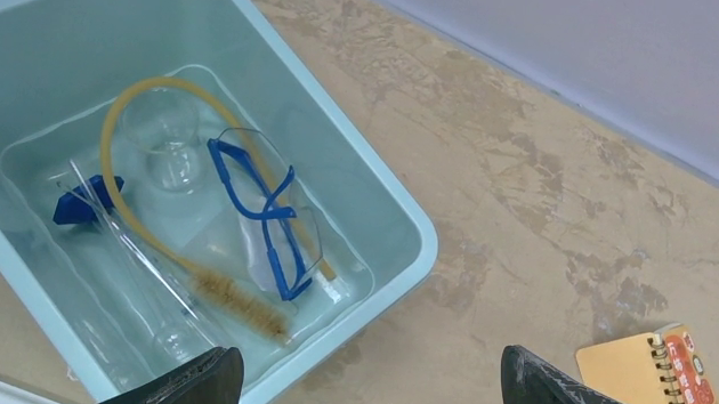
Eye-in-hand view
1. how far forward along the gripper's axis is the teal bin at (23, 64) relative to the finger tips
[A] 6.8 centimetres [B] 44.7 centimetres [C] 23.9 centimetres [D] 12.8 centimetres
C
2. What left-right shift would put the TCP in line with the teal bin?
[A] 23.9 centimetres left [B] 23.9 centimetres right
A
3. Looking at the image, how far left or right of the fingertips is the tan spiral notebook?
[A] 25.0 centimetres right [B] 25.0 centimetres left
A
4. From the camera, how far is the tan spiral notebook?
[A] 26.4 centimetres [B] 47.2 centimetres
B
